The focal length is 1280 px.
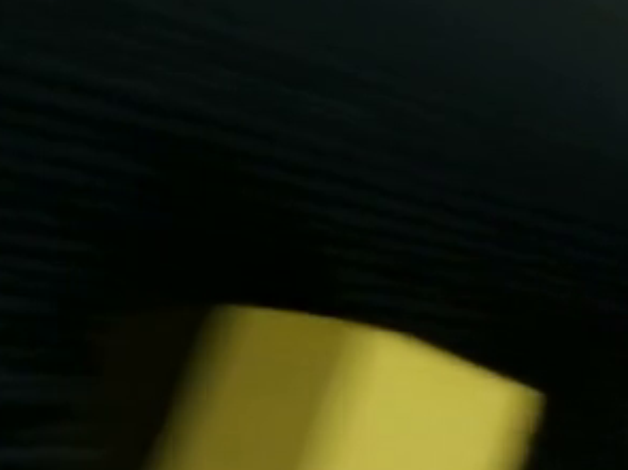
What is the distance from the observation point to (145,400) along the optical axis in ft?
0.647

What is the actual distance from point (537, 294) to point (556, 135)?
3.2 centimetres

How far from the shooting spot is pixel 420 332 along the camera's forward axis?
0.756 feet

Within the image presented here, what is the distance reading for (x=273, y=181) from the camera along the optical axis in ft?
0.693

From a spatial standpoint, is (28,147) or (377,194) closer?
(28,147)

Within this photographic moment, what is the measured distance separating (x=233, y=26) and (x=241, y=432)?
65mm

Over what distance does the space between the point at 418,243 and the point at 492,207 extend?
2.0 cm

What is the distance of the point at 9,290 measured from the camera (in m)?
0.185

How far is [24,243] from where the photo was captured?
0.611 feet

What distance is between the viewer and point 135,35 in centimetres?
19.7

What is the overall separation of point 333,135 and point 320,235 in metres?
0.017

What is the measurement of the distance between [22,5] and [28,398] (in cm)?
5.5

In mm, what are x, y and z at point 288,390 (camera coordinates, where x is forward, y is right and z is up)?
(180, -4, -22)

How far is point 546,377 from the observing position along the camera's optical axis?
25.0 cm

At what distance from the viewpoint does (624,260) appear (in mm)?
265

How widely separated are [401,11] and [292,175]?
3.8 cm

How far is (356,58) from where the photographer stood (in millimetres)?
222

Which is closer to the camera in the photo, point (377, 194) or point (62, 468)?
point (62, 468)

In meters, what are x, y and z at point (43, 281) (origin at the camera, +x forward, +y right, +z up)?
(0.188, -0.038, -0.007)

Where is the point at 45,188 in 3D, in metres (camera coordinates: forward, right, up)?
(0.188, -0.038, 0.007)
